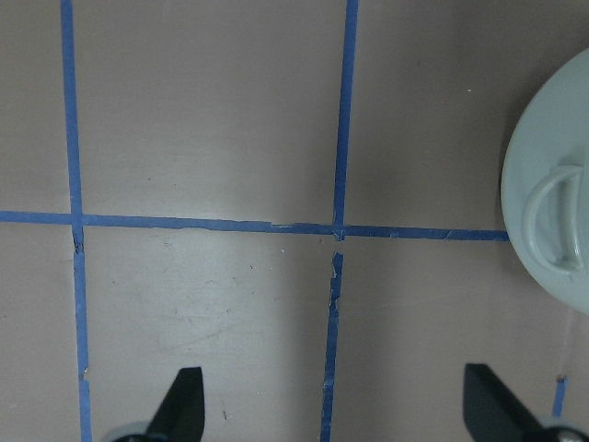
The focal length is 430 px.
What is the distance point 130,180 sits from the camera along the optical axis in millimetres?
383

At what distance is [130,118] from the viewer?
0.37 metres

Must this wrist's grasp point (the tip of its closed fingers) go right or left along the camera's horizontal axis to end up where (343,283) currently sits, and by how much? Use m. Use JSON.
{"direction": "right", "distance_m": 0.032}

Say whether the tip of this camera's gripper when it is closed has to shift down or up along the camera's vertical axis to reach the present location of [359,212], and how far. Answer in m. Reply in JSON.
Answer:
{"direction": "up", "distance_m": 0.067}

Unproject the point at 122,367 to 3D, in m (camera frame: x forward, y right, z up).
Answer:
(0.416, -0.170, -0.141)

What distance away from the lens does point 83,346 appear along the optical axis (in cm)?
41.0

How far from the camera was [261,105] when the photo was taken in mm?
375

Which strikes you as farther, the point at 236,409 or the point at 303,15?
the point at 236,409

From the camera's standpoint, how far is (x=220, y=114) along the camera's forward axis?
0.38 m

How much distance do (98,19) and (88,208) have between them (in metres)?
0.16

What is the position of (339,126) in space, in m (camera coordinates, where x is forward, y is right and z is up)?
(0.380, 0.038, 0.086)

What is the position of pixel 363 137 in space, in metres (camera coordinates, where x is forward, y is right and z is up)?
(0.382, 0.059, 0.076)

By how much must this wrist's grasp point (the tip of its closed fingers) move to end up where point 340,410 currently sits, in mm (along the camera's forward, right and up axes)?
(271, 31, -132)

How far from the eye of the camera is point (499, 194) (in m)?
0.40

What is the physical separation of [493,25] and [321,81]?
0.16m

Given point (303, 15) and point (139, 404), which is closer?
point (303, 15)

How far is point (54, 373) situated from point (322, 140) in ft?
1.12

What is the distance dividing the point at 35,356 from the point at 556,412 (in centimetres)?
52.7

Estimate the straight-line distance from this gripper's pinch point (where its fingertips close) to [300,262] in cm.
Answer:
24.2

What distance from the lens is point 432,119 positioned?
382 mm

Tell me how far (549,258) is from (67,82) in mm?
416

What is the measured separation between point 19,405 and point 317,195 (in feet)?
1.18

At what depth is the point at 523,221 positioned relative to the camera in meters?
0.31

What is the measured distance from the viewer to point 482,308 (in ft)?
1.37

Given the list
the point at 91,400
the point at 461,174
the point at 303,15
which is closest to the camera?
the point at 303,15

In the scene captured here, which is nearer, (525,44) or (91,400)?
(525,44)

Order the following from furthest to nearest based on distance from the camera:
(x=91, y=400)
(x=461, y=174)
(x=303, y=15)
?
1. (x=91, y=400)
2. (x=461, y=174)
3. (x=303, y=15)
